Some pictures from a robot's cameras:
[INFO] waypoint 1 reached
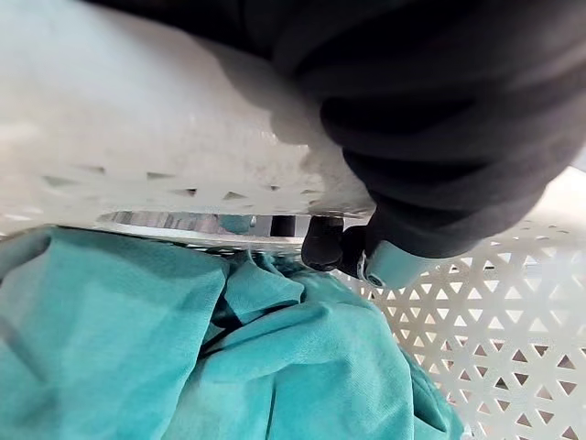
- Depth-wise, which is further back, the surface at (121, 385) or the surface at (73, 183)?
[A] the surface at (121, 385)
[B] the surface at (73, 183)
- A
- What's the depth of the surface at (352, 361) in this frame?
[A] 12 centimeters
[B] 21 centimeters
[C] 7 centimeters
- A
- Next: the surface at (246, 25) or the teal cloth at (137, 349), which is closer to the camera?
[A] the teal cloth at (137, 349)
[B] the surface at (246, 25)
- B
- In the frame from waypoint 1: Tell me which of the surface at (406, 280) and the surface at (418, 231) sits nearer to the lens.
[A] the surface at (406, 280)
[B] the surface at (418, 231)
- B
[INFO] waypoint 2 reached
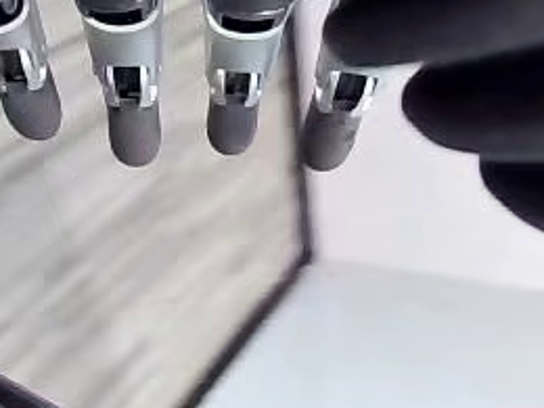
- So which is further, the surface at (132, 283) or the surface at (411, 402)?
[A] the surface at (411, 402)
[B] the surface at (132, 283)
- A
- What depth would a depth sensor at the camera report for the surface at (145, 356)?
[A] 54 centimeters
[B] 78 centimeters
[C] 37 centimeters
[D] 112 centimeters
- D
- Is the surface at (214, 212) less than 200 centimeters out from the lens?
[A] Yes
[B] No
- A
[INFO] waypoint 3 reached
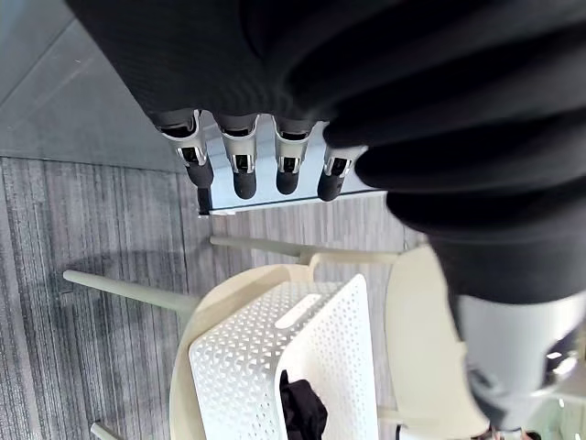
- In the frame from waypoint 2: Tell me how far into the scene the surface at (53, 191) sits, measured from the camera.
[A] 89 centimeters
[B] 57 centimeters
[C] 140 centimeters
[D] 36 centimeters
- A
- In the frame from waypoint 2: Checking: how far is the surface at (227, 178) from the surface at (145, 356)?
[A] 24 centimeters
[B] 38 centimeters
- B
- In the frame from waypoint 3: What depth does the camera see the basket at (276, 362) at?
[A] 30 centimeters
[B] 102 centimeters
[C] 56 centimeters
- A
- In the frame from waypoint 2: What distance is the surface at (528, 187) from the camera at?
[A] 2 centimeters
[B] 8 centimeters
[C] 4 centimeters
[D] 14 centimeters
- B
